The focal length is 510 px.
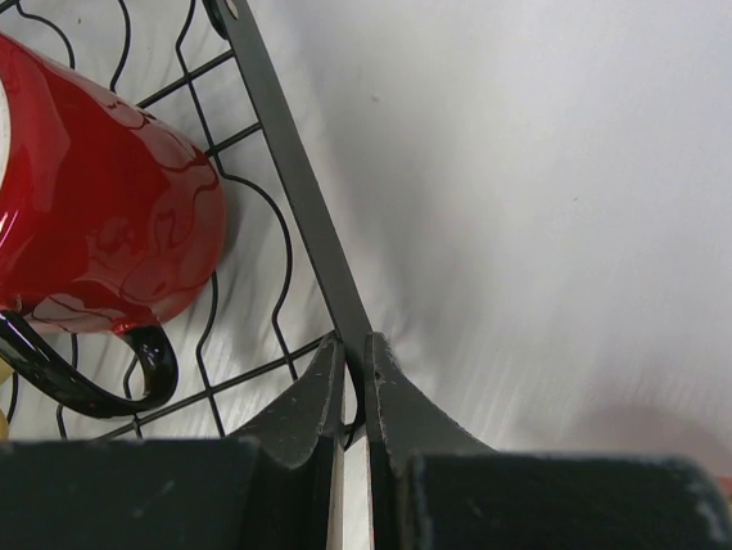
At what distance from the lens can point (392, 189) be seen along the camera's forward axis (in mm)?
208

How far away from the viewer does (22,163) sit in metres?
0.116

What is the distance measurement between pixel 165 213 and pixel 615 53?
0.176 meters

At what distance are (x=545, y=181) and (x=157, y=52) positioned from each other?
0.628ft

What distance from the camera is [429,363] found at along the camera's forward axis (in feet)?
0.644

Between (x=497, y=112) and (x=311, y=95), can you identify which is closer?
(x=497, y=112)

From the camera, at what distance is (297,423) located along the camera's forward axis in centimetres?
8.4

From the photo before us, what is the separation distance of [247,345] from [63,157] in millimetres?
111

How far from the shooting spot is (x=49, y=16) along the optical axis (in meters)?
0.262

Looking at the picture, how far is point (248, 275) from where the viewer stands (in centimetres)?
22.0

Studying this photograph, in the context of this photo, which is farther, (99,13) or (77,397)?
(99,13)

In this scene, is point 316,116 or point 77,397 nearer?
point 77,397

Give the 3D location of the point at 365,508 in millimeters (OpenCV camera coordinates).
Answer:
(0, 91, 195)

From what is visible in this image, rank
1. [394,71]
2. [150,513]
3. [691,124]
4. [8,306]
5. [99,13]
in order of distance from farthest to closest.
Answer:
[99,13]
[394,71]
[691,124]
[8,306]
[150,513]

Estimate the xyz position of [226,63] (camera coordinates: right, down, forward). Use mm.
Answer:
(-65, -98, 234)

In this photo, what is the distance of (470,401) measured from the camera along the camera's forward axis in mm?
191

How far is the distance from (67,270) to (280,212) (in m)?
0.097

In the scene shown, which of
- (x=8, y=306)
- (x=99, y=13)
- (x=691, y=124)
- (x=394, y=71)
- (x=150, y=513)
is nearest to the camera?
(x=150, y=513)

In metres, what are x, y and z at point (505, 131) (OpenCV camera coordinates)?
(0.055, -0.057, 0.198)

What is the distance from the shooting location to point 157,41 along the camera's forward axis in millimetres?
244

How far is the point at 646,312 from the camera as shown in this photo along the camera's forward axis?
178mm

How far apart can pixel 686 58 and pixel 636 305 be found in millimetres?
94

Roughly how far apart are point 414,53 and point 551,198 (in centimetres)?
8.4
